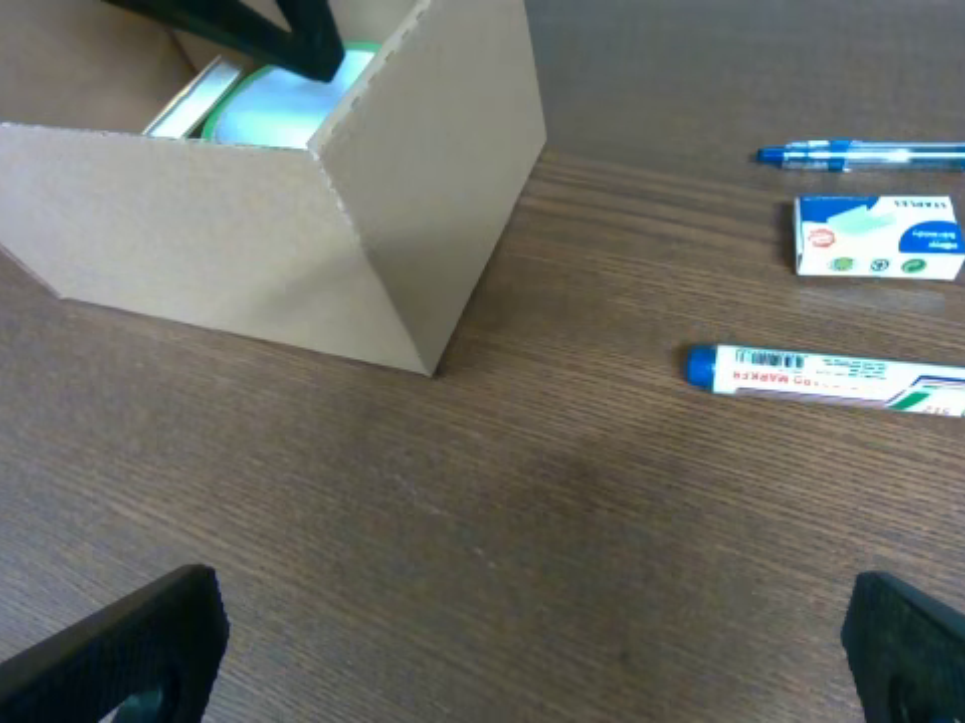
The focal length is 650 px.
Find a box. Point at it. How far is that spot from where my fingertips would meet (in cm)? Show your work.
Where the fingertips would meet: at (535, 598), depth ≈ 9.5 cm
Box: at (889, 237), depth ≈ 22.3 cm
Ahead = object depth - fingertip depth = 22.3 - 9.5 = 12.8 cm
Right of the fingertips ≈ 12.1 cm
Down from the fingertips ≈ -7.7 cm
Distance = √(ahead² + right² + down²) = √(12.8² + 12.1² + (-7.7)²) = 19.2 cm
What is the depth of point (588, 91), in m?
0.320
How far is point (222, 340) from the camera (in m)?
0.266
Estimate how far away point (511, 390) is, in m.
0.231
